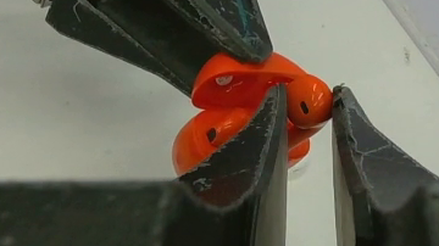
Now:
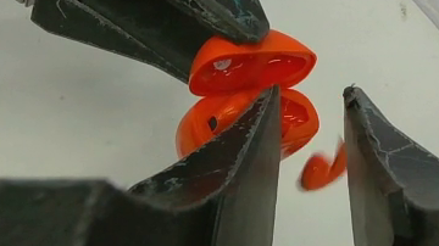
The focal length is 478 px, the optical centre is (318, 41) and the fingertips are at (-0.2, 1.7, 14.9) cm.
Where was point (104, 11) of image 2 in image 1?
[117, 19]
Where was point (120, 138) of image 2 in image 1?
[115, 145]
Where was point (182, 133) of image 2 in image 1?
[180, 144]
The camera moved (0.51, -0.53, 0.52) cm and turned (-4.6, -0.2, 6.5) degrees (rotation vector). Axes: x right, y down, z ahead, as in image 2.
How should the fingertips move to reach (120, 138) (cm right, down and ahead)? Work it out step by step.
Match in image 1: (115, 145)
Lens distortion: small
Corrected for the turn = (115, 145) rotated by (4.6, 0.2, -6.5) degrees = (131, 127)
Shift in x = 131 − 120 = 11 px
Pixels from centre = 131 − 318 = -187 px
Depth = (focal length × move right − pixels from centre × move ahead) / shift = (478 × 0.51 − (-187) × 0.52) / 11 = (243.78 − (-97.24)) / 11 = 341.02 / 11 = 31.0 cm
Right of the camera ≈ -13.0 cm
Down from the camera ≈ 6.3 cm
Offset = (right, down, depth) − fingertips = (-13.0, 6.3, 31.0) − (-0.2, 1.7, 14.9) = (-12.8, 4.6, 16.1) cm
Between the fingers? no
